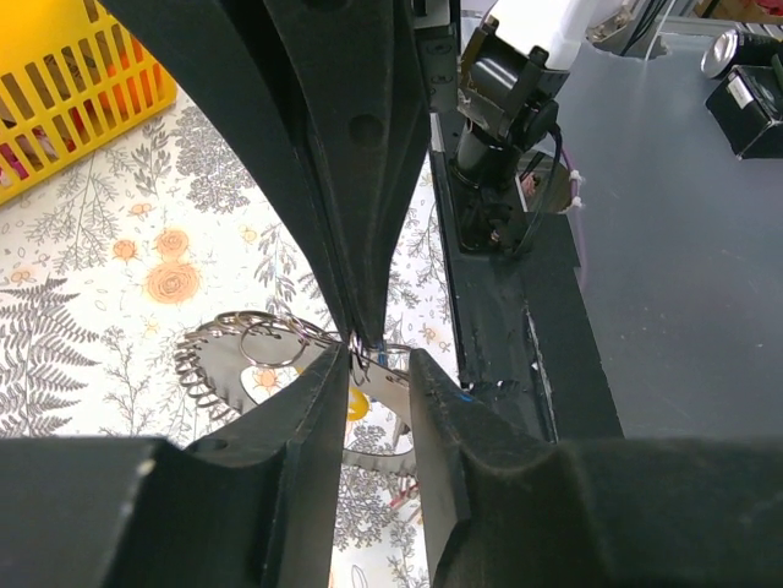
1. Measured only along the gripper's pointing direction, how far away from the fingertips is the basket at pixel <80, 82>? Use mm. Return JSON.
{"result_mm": 315}
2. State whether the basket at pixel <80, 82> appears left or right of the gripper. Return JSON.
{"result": "left"}
